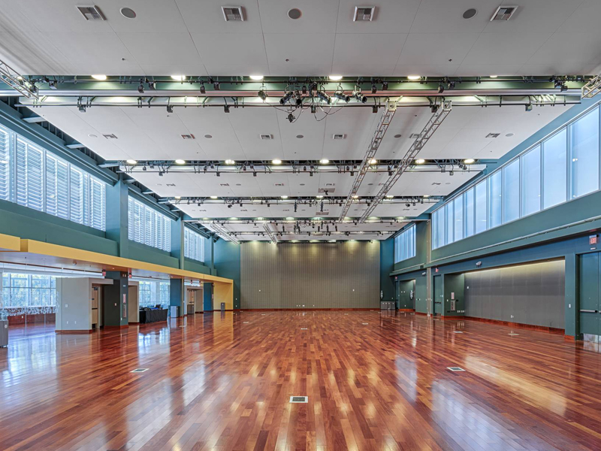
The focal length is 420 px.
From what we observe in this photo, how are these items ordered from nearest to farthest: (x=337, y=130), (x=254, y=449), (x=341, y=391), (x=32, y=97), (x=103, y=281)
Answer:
(x=254, y=449), (x=341, y=391), (x=32, y=97), (x=337, y=130), (x=103, y=281)

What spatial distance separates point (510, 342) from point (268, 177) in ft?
33.2

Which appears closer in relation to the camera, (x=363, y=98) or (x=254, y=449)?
(x=254, y=449)

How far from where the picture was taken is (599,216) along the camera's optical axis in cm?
1123

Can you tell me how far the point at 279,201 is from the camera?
21828 millimetres

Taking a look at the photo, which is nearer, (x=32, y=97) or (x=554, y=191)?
(x=32, y=97)

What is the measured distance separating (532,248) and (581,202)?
3.57 m

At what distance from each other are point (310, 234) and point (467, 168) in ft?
59.7

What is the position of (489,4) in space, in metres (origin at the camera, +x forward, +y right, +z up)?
(6.41, 2.89, 3.38)

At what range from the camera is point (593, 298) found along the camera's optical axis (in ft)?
40.4

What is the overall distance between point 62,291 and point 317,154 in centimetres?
1175

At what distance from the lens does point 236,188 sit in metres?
18.5

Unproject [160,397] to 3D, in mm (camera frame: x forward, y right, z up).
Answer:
(6035, -2015, -2468)

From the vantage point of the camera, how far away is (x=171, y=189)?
18.6 m

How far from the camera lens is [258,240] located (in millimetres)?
39000

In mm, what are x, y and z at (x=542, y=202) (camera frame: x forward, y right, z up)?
(14445, 8339, 789)

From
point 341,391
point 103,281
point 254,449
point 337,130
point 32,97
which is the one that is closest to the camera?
point 254,449

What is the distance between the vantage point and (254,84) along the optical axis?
9461mm

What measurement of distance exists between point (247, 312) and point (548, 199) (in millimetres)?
26528

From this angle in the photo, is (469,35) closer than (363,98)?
Yes

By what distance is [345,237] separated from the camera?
3606 centimetres

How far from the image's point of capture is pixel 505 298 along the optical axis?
19.4 m

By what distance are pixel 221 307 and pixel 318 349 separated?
27.5m
